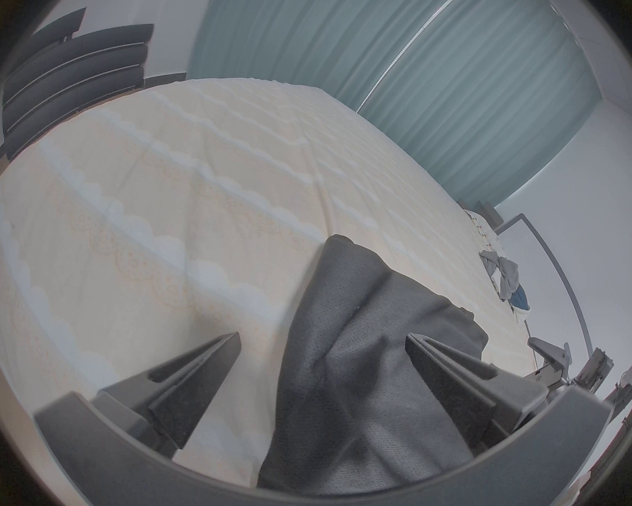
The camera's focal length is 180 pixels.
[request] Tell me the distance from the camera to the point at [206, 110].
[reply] Around 176 mm.
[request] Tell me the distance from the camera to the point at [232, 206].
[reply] Around 124 mm.
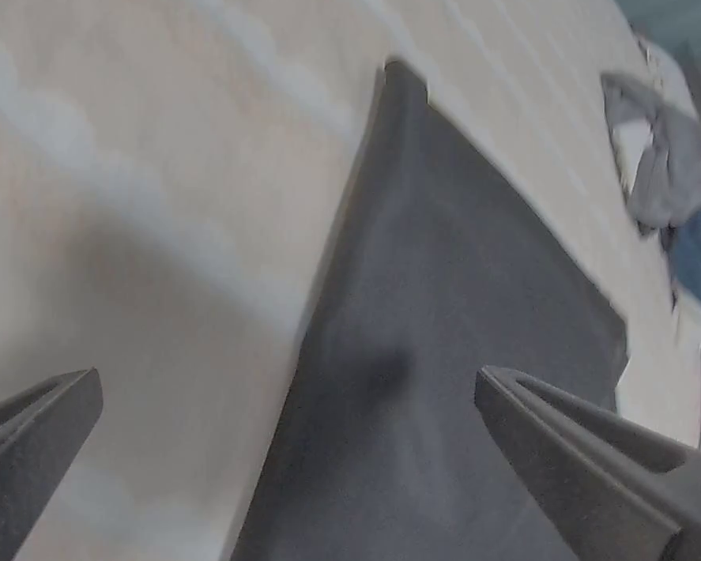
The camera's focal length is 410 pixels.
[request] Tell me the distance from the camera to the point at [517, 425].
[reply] Around 89 mm.
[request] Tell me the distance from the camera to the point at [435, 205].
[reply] Around 164 mm.
